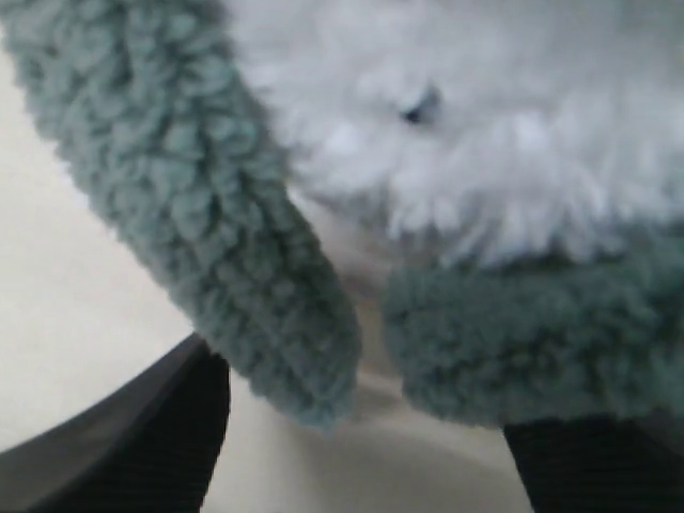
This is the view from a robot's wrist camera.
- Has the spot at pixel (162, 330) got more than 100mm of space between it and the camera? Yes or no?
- yes
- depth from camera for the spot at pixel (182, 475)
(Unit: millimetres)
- Roughly 90mm.
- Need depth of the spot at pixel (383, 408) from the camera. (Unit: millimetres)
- About 141mm.
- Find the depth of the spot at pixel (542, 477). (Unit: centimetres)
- Approximately 9.5cm.
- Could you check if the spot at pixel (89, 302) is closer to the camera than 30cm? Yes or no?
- yes
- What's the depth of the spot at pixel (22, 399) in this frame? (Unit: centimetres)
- The depth is 16.8cm.
